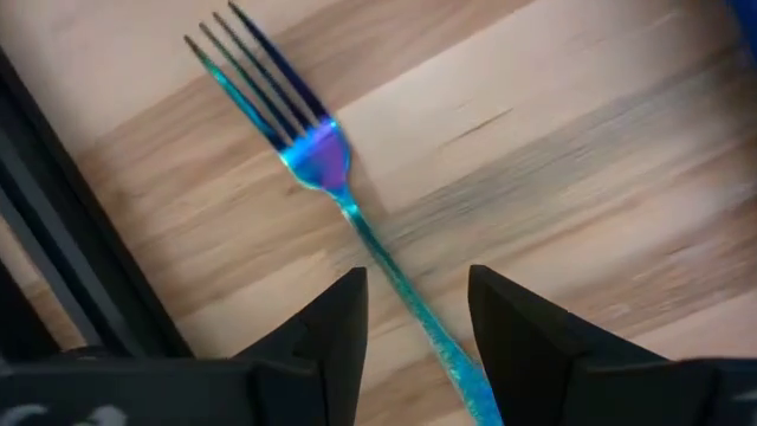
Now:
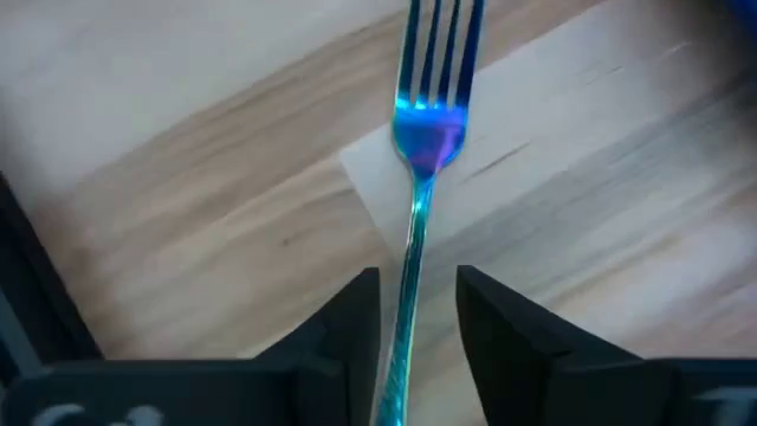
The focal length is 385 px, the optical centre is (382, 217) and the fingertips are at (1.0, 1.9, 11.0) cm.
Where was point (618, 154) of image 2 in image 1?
[595, 121]
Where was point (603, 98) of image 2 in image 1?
[587, 68]
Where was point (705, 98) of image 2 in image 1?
[686, 72]
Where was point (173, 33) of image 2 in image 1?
out of view
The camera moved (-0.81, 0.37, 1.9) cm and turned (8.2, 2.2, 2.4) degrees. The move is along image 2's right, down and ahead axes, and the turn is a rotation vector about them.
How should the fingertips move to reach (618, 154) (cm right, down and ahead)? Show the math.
In image 1: (595, 121)
Lens distortion: small
With the camera's turn undone = (595, 121) rotated by (-8.2, -2.2, -2.4) degrees = (568, 171)
Disparity in x = 568 - 618 = -50 px
Pixels from centre = 568 - 382 = 186 px
Depth = (focal length * move right - pixels from centre * move ahead) / disparity = (385 * (-0.81) - 186 * 1.9) / (-50) = (-311.85 - 353.4) / (-50) = -665.25 / (-50) = 13.3 cm
Right of the camera = (x - centre x) * depth / focal length = (618 - 382) * 13.3 / 385 = 8.2 cm
Down from the camera = (y - centre y) * depth / focal length = (154 - 217) * 13.3 / 385 = -2.2 cm
From the fingertips = (right, down, depth) - fingertips = (8.2, -2.2, 13.3) - (1.0, 1.9, 11.0) = (7.2, -4.1, 2.3) cm
If I closed now, would that point be between the fingertips? no
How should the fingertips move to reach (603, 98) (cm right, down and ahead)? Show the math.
In image 1: (587, 68)
Lens distortion: small
With the camera's turn undone = (587, 68) rotated by (-8.2, -2.2, -2.4) degrees = (555, 123)
Disparity in x = 555 - 603 = -48 px
Pixels from centre = 555 - 382 = 173 px
Depth = (focal length * move right - pixels from centre * move ahead) / disparity = (385 * (-0.81) - 173 * 1.9) / (-48) = (-311.85 - 328.7) / (-48) = -640.55 / (-48) = 13.3 cm
Right of the camera = (x - centre x) * depth / focal length = (603 - 382) * 13.3 / 385 = 7.6 cm
Down from the camera = (y - centre y) * depth / focal length = (98 - 217) * 13.3 / 385 = -4.1 cm
From the fingertips = (right, down, depth) - fingertips = (7.6, -4.1, 13.3) - (1.0, 1.9, 11.0) = (6.6, -6.0, 2.3) cm
If I closed now, would that point be between the fingertips? no
